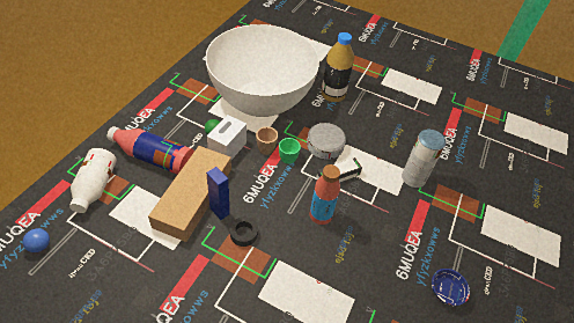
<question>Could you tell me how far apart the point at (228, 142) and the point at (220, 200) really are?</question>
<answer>14.1 cm</answer>
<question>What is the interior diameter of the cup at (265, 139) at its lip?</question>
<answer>4.1 cm</answer>
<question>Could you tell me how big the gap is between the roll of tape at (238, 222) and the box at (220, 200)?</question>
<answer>2.5 cm</answer>
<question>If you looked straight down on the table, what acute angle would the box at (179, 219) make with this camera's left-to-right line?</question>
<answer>69°</answer>
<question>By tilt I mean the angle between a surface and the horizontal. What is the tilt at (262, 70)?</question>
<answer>51°</answer>
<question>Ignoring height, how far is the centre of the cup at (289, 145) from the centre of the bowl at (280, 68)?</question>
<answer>19.1 cm</answer>
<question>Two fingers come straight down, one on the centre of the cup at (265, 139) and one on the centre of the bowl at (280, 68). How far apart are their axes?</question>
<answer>16.0 cm</answer>
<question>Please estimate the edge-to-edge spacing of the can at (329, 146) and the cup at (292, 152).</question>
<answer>2.7 cm</answer>
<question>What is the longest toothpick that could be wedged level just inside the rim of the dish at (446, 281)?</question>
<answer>6.0 cm</answer>
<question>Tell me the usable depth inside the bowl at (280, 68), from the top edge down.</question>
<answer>12.6 cm</answer>
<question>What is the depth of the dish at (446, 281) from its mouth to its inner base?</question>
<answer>1.8 cm</answer>
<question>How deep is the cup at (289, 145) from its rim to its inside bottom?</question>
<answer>3.7 cm</answer>
